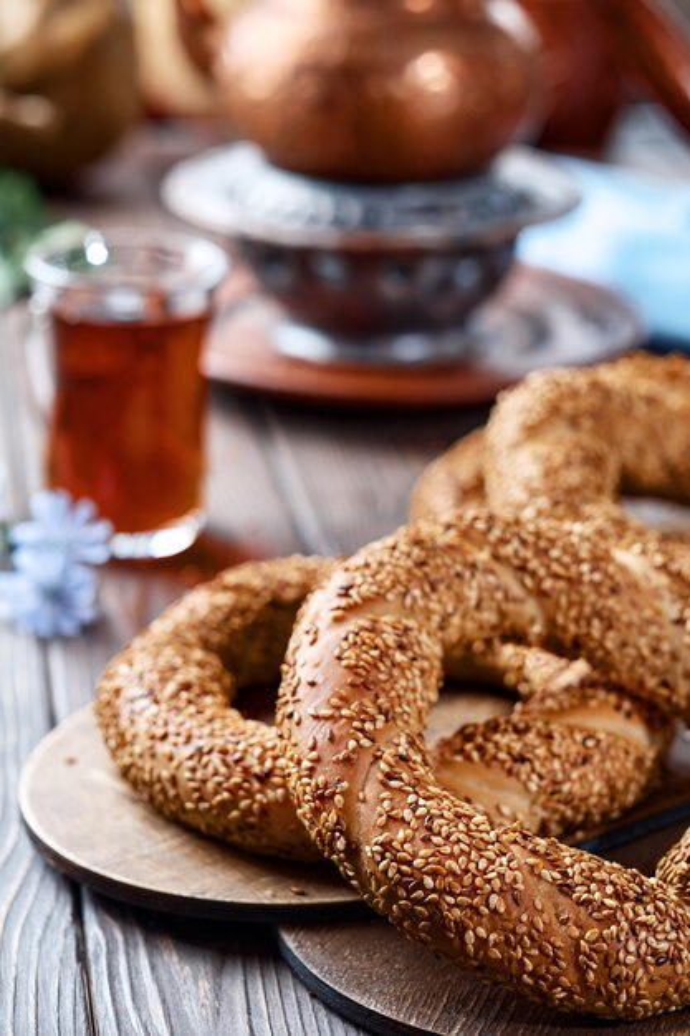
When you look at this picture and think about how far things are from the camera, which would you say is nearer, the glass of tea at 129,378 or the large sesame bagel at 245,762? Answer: The large sesame bagel is closer.
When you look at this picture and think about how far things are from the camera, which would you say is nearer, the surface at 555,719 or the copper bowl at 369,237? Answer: The surface at 555,719 is closer.
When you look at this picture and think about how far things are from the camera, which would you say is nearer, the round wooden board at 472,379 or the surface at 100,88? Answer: The round wooden board at 472,379 is closer.
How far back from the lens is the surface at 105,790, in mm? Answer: That's 713 mm.
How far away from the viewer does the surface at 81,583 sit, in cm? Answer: Somewhere near 80.6 cm.
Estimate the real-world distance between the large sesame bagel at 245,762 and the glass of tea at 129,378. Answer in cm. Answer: They're about 19.2 cm apart.
